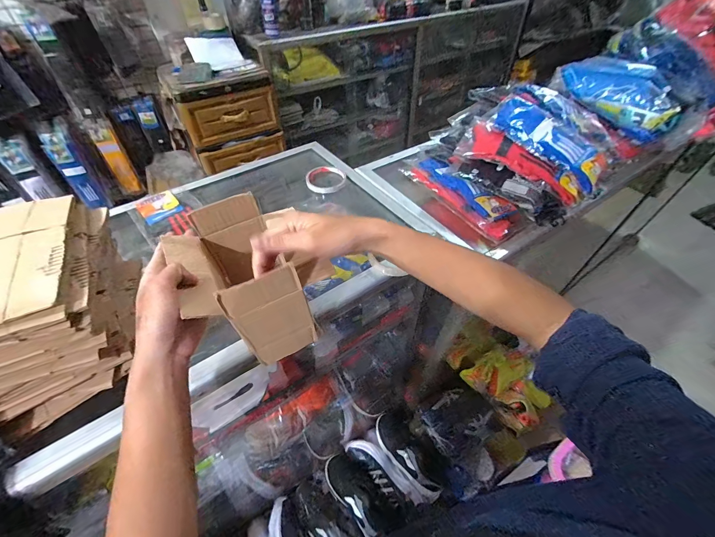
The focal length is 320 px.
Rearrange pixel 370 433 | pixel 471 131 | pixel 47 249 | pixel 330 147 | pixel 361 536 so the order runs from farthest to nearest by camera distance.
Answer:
pixel 330 147 → pixel 370 433 → pixel 361 536 → pixel 471 131 → pixel 47 249

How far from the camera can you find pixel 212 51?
1.449 m

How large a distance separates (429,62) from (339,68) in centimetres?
69.3

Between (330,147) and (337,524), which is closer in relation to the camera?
(337,524)

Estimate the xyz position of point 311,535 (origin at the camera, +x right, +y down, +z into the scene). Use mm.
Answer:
(-128, 741, 882)

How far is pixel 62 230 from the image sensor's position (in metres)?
0.373

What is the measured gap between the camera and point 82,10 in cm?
121.9

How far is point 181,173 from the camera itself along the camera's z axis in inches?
60.16

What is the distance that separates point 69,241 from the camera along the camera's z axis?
0.367 m

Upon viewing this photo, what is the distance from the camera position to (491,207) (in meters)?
0.602

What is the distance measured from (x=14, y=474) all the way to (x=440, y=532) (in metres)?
0.954

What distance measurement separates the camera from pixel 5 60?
118.4 centimetres

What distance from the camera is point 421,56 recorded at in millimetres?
1988

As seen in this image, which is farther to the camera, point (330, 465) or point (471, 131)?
point (330, 465)

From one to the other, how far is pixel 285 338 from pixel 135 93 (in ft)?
5.573

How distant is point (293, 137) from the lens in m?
1.878

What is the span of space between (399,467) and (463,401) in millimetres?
302

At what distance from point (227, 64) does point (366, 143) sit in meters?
0.958

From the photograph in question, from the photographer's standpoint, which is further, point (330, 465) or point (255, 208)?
point (330, 465)

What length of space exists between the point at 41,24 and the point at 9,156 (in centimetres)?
53.9

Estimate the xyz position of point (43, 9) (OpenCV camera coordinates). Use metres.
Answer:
(-1.134, -0.936, 1.146)

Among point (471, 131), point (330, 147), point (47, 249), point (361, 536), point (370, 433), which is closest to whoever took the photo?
point (47, 249)

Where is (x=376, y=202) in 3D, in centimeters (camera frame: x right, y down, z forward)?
(3.7, -13.2, 63.0)
